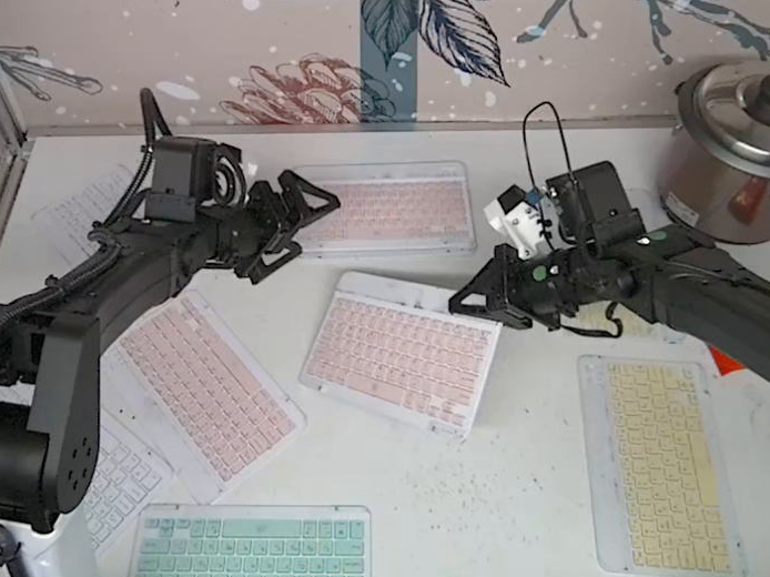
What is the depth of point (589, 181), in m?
0.727
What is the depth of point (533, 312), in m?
0.798
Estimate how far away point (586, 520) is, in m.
0.859
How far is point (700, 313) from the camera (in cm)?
61.2
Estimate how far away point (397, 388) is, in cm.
87.8
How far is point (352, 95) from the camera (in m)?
1.249
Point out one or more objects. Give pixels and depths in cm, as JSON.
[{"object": "steel rice cooker", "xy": [751, 149], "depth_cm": 95.4}]
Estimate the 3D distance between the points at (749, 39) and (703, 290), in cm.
69.8
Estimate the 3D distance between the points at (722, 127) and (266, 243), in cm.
56.1
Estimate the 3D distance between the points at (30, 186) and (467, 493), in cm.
75.5
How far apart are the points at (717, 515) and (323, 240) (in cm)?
56.0
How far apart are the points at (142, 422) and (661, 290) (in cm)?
60.5
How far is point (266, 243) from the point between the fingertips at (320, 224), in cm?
10.6
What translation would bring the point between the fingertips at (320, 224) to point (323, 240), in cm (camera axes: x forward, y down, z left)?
14.2, 2.6, 0.2
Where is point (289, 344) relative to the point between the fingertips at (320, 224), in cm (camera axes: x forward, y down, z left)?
4.5, 14.8, 4.0
